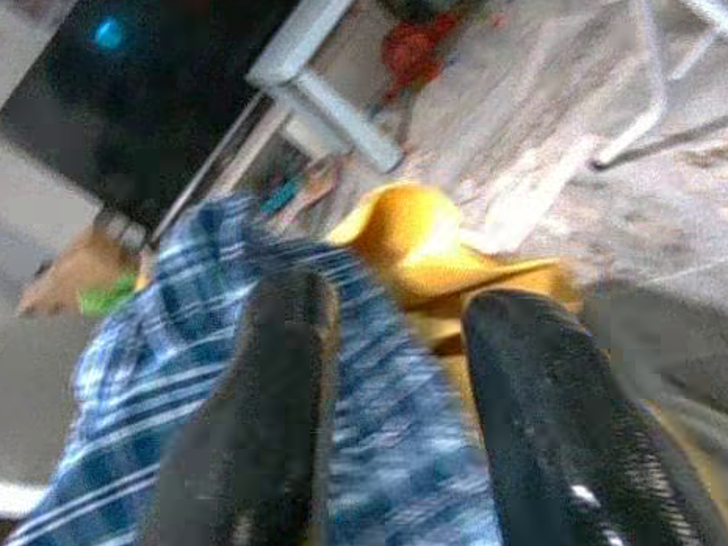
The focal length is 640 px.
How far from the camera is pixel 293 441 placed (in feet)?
0.202

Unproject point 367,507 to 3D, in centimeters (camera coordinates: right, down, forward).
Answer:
(0.1, 6.7, 17.9)

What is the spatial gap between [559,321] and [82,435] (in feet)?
0.593

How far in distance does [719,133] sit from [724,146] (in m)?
0.031

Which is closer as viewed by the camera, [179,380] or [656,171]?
[179,380]

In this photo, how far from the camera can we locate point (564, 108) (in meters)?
1.373

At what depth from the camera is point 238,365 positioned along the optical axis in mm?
72

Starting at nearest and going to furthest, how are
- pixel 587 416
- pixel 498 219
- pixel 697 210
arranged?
pixel 587 416
pixel 697 210
pixel 498 219

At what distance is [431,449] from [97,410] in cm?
11.3

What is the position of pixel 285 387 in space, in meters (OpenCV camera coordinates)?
(-0.008, 0.012, 0.067)

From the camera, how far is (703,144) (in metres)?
1.018

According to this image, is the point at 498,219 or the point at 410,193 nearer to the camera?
the point at 410,193

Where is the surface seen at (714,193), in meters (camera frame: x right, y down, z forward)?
(0.529, -0.120, 0.947)

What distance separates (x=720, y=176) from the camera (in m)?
0.956

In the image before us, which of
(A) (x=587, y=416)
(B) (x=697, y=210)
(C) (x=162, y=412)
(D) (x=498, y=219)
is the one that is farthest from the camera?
(D) (x=498, y=219)

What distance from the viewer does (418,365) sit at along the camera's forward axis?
0.683 feet

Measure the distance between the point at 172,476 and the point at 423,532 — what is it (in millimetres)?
128

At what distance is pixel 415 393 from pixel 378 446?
0.069ft

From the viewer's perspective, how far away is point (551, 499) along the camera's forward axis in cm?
6.0

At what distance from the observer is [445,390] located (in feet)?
0.655

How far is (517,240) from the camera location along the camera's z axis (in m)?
1.237

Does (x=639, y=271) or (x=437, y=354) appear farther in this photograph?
(x=639, y=271)

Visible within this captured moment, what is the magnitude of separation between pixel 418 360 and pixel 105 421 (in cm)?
10.4
